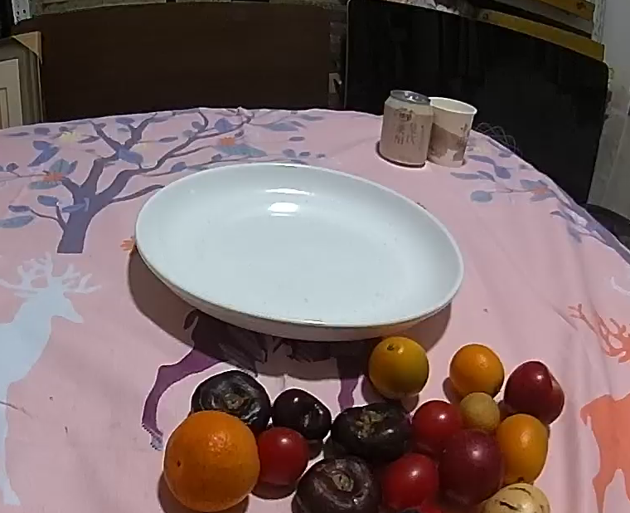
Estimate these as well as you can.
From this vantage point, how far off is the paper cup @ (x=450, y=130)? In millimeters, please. 672 mm
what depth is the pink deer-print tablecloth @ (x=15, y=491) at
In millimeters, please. 200 mm
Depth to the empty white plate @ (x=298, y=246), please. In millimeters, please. 437 mm
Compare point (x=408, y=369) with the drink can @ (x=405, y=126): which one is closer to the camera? point (x=408, y=369)
